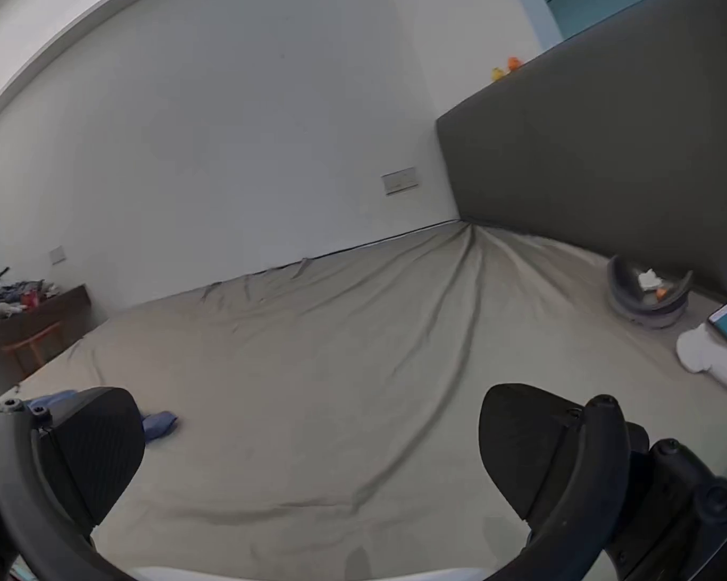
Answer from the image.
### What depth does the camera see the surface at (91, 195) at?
119.3 centimetres

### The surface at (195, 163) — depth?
123.8 centimetres

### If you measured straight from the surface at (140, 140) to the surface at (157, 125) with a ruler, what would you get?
13.0 centimetres

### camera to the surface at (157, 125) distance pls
113.8 centimetres

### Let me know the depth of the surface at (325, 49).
112.8 centimetres

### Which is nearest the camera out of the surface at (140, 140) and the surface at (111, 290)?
the surface at (140, 140)

